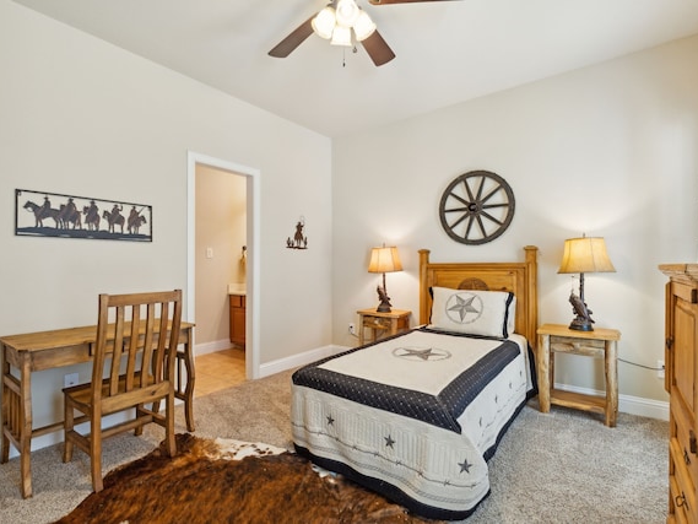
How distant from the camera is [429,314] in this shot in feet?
12.2

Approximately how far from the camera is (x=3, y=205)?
2.18 meters

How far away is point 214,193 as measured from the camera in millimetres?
4954

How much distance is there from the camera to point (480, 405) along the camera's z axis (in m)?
1.91

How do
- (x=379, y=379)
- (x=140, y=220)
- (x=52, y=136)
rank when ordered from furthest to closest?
1. (x=140, y=220)
2. (x=52, y=136)
3. (x=379, y=379)

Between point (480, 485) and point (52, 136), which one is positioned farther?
point (52, 136)

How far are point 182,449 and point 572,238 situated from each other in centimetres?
328

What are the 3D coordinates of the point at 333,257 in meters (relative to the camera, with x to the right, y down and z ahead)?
(-0.20, -0.06, 4.61)

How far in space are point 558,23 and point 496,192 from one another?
1.35 m

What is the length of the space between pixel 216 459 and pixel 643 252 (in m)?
3.34

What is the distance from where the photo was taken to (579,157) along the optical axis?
3.01 m

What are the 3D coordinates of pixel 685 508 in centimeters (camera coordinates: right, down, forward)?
(100, 73, 108)

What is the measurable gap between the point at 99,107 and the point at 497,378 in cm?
327

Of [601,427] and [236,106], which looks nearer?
[601,427]

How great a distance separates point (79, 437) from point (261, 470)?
1.04m

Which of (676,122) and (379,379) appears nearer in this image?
(379,379)

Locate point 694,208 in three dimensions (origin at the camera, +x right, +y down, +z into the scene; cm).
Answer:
(246, -38, 257)

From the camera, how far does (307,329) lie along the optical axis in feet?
14.0

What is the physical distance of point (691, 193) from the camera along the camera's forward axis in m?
2.59

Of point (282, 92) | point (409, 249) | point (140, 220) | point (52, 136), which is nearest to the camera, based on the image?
point (52, 136)

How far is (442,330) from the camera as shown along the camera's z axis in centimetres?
317

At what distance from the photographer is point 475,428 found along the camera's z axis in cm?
180

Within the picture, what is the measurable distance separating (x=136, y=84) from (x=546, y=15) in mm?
2952
